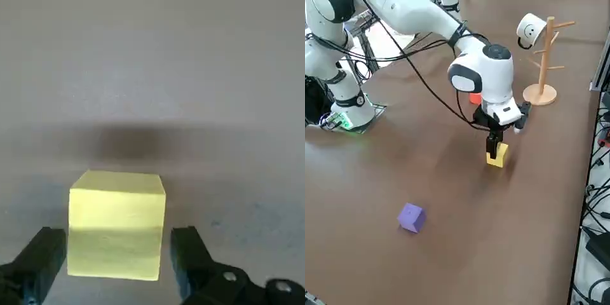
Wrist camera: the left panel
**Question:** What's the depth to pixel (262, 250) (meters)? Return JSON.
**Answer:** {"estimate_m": 0.230}

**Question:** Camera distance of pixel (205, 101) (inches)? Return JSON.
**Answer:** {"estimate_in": 8.3}

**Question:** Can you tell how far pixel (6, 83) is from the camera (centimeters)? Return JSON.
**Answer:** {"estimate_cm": 19.6}

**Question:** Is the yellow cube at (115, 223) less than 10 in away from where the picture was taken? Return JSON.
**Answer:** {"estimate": true}

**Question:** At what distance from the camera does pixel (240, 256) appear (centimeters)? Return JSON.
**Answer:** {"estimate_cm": 22.9}

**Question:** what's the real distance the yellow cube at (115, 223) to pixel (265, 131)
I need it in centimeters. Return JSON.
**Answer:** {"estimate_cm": 14.9}

